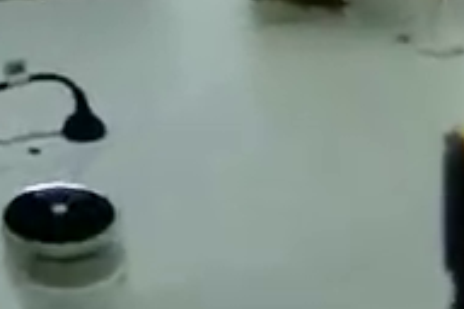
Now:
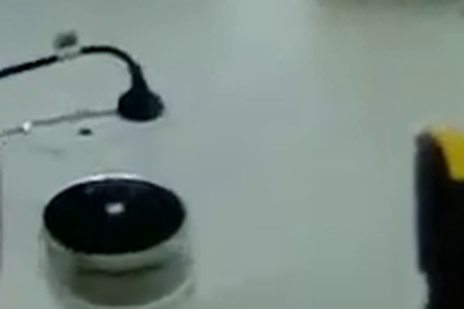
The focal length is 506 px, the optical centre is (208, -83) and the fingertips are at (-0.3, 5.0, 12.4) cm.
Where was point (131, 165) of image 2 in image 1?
[76, 178]
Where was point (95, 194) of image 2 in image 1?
[43, 198]
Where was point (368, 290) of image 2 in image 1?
[305, 292]
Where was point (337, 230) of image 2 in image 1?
[264, 237]
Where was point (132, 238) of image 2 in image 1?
[74, 231]
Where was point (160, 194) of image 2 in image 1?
[96, 200]
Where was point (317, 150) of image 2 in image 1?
[249, 168]
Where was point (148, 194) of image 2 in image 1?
[87, 199]
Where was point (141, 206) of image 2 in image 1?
[81, 208]
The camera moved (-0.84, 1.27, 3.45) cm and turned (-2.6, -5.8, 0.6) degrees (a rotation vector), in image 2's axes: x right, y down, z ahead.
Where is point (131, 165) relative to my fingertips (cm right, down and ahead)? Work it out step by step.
Match in image 1: (76, 178)
Lens distortion: too large to triangulate
Depth: about 29.6 cm
Right of the camera: about -5.0 cm
Down from the camera: about 16.0 cm
From the fingertips = (right, down, depth) - fingertips = (-5.0, 16.0, 29.6) - (-0.3, 5.0, 12.4) = (-4.7, 11.0, 17.2) cm
Between the fingers? no
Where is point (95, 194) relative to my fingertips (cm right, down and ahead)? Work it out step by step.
Match in image 1: (43, 198)
Lens distortion: too large to triangulate
Depth: about 13.5 cm
Right of the camera: about -3.5 cm
Down from the camera: about 8.5 cm
From the fingertips = (right, down, depth) - fingertips = (-3.5, 8.5, 13.5) - (-0.3, 5.0, 12.4) = (-3.2, 3.5, 1.1) cm
Between the fingers? no
